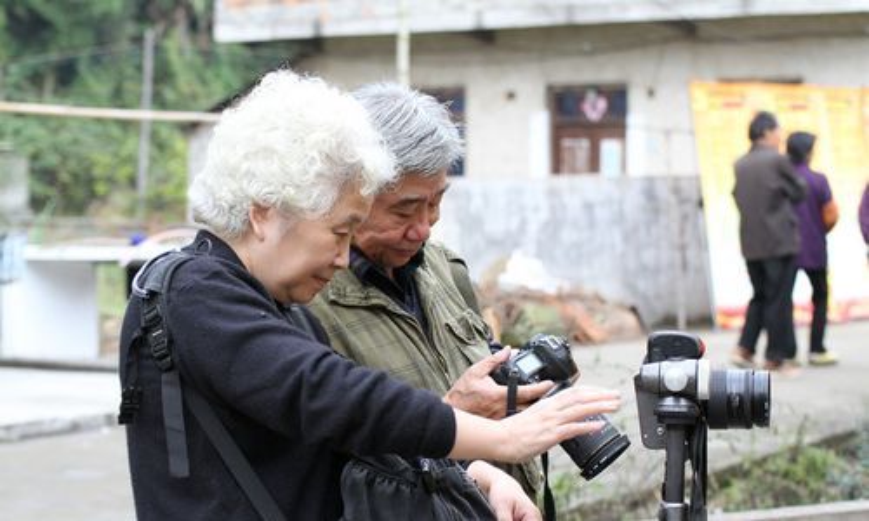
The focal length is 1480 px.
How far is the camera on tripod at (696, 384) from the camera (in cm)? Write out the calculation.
Edge pixels: (635, 389), (771, 389)
Real size ≈ 23.5 cm
Apparent size = 771 - 635 = 136 px
Distance = focal length × real size / apparent size = 1480 × 23.5 / 136 = 255.7 cm
